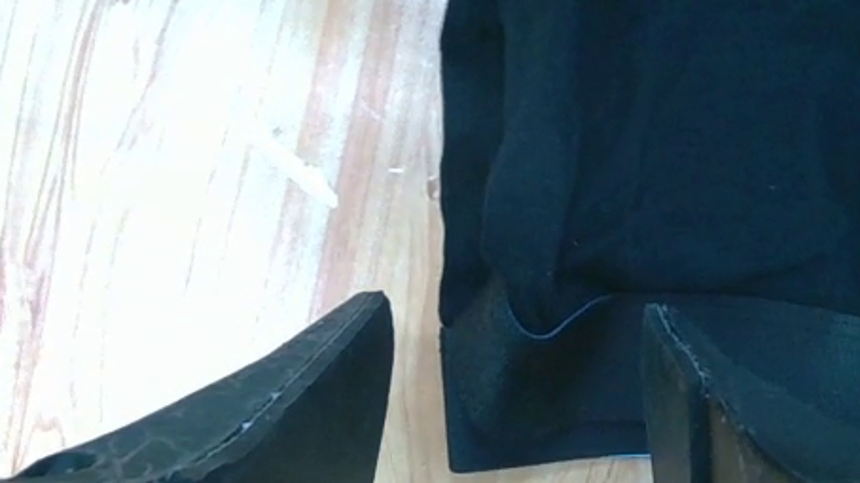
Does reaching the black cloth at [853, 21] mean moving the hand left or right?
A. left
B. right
B
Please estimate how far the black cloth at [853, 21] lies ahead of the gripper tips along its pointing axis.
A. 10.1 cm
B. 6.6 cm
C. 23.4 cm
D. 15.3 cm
B
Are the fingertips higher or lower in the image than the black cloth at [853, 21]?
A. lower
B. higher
A
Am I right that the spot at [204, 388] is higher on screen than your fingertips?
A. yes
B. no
B
